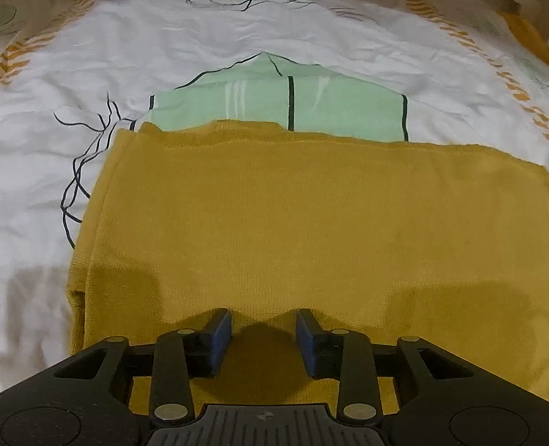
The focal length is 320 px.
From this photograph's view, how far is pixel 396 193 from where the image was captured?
19.9 cm

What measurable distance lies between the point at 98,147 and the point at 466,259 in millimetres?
274

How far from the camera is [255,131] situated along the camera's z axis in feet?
0.78

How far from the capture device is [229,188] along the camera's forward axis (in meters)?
0.19

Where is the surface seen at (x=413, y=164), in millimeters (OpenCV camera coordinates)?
(103, -45, 220)

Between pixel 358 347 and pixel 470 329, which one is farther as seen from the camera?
pixel 470 329

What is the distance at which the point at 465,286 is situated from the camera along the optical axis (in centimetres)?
15.7

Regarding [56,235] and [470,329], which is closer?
[470,329]

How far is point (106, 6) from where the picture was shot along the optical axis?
47.2 cm

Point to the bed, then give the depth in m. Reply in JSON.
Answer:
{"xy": [11, 224], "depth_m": 0.163}

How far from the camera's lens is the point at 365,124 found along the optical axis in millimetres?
256

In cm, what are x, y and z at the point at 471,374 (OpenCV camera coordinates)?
(5.4, 4.0, 6.7)

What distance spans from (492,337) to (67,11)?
2.800ft

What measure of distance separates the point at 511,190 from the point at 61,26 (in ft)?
2.33

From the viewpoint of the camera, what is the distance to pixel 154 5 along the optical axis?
467 millimetres

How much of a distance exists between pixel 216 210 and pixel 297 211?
0.05 m

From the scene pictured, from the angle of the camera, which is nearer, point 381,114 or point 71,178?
point 71,178

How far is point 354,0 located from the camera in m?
0.55
